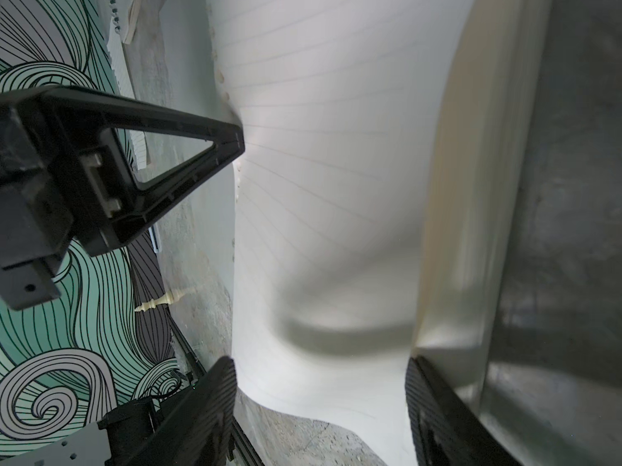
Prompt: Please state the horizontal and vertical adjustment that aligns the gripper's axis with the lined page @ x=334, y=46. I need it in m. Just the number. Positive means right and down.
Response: [0.005, -0.093]

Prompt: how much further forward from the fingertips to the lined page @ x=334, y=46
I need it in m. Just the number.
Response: 0.040

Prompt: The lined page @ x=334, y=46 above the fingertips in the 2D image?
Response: yes

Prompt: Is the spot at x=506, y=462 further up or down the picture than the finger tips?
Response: down

